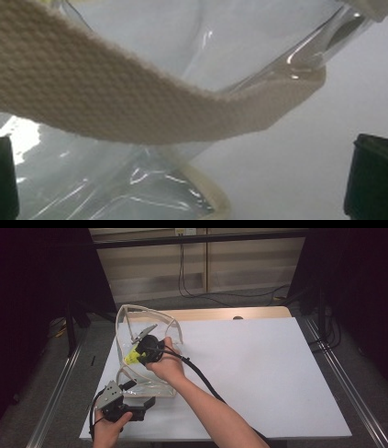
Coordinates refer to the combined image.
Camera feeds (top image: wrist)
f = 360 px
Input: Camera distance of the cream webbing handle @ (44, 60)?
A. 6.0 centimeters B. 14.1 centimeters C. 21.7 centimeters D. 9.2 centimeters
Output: A
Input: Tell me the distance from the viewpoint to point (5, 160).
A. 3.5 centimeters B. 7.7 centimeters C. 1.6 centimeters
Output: B
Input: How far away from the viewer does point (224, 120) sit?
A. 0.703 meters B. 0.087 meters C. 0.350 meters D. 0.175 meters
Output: B
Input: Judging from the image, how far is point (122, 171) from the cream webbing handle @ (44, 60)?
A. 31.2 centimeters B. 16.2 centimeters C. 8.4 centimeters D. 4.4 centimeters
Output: B
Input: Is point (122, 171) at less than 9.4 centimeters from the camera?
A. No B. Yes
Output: A
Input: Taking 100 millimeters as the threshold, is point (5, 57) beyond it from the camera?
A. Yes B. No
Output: B
